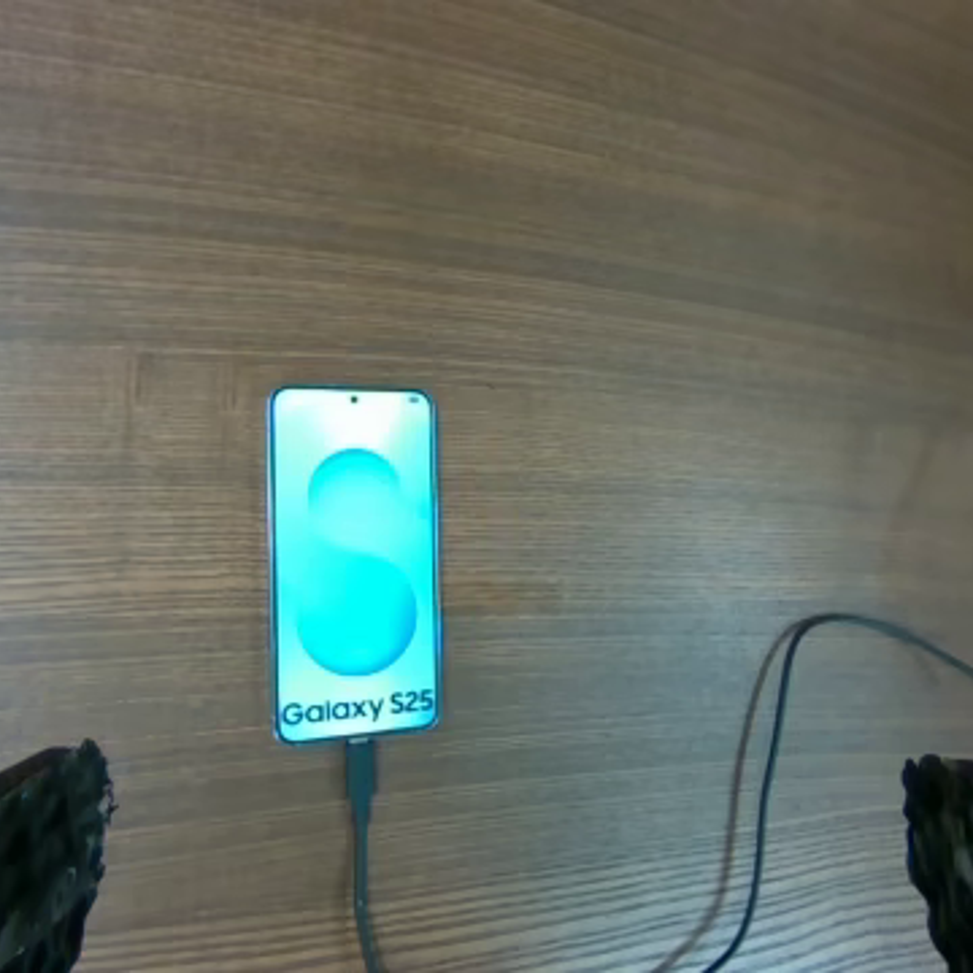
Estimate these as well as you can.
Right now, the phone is 282 mm from the gripper tips.
